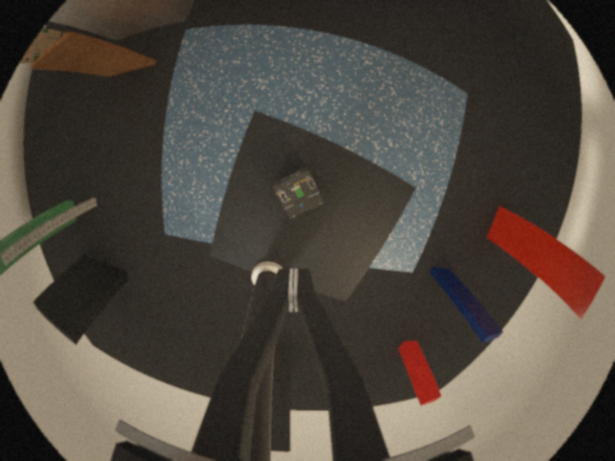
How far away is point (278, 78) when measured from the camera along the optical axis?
1.146ft

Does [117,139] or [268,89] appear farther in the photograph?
[117,139]

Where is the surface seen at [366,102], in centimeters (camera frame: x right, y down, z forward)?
(12.8, -27.7, 37.6)

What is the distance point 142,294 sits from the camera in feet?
5.510

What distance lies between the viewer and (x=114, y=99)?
2.933 feet

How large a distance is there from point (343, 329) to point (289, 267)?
66.76 inches

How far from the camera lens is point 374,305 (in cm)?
178.4

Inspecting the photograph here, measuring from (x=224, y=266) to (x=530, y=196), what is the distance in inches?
130.74

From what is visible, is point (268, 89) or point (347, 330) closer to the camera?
point (268, 89)

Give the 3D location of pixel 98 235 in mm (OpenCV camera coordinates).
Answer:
(-2177, 55, 1372)

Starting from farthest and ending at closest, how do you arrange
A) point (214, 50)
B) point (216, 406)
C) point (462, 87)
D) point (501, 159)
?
point (501, 159) → point (462, 87) → point (214, 50) → point (216, 406)

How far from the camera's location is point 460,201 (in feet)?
4.522

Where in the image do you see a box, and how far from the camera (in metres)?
[298, 192], 0.395 metres

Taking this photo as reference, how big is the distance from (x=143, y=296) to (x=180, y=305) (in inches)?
19.89

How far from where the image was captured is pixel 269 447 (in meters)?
0.149

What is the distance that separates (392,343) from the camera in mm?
2099

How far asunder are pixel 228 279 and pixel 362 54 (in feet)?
5.507

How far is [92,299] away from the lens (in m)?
1.072
